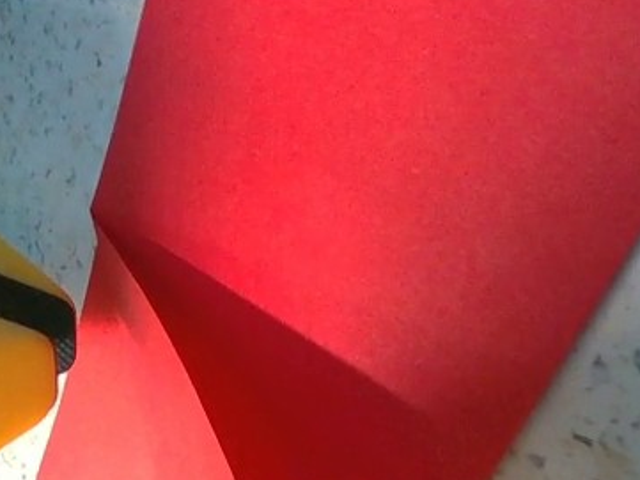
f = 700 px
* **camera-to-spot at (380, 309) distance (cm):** 10.5
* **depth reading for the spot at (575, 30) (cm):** 8.5
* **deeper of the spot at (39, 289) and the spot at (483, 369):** spot at (39, 289)
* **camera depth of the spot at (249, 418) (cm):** 12.1
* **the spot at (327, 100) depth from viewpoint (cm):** 10.8
